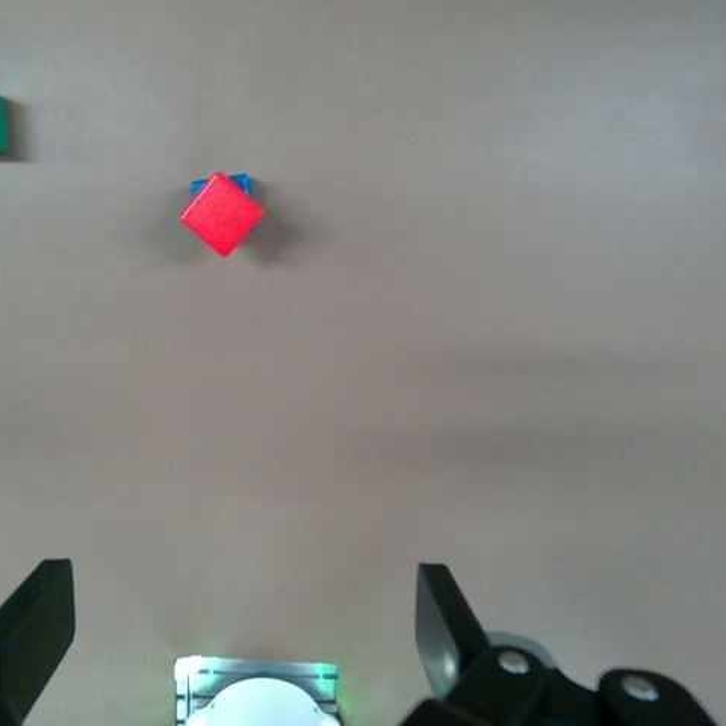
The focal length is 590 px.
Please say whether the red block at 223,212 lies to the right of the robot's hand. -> No
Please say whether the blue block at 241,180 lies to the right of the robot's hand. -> No
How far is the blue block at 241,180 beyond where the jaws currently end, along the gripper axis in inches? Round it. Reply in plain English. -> Looks like 15 in.
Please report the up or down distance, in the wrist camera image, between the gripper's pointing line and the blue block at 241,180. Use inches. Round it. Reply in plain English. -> Should be 7 in up.
